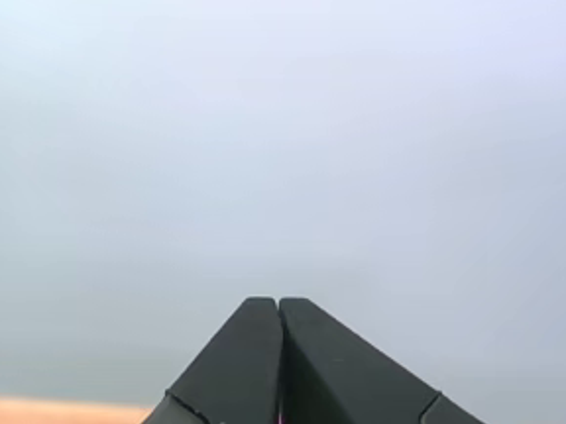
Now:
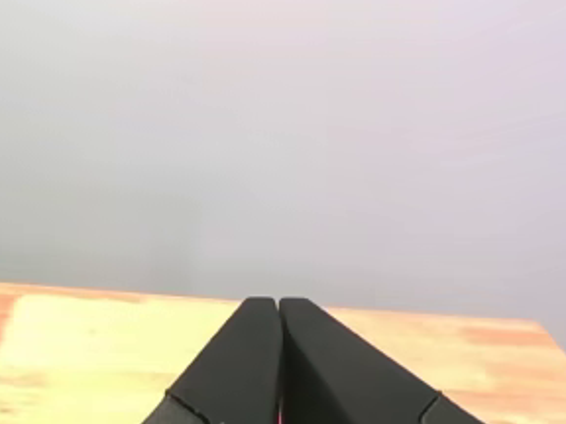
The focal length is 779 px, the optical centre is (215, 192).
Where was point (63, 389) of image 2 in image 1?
out of view
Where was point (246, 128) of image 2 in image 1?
[367, 229]
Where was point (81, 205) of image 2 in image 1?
[207, 309]
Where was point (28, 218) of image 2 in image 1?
[156, 324]
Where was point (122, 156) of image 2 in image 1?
[245, 260]
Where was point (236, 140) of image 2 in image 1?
[358, 241]
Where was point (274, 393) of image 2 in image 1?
on the gripper
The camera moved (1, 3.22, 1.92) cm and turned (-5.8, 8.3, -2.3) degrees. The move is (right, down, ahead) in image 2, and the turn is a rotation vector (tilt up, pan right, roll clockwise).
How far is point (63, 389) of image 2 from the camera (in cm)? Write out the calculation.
Match in image 1: out of view, so can't triangulate
Estimated depth ≈ 41.9 cm
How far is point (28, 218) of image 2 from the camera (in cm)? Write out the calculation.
Match in image 1: (156, 324)
Lens distortion: small
With the camera's turn undone = (156, 324) rotated by (5.8, -8.3, 2.3) degrees = (38, 241)
Disparity in y = 241 - 218 = 23 px
Pixels from centre = 241 - 192 = 49 px
Depth = (focal length * move down - pixels from centre * move ahead) / disparity = (779 * 3.22 - 49 * 1.92) / 23 = (2508.38 - 94.08) / 23 = 2414.3 / 23 = 105.0 cm
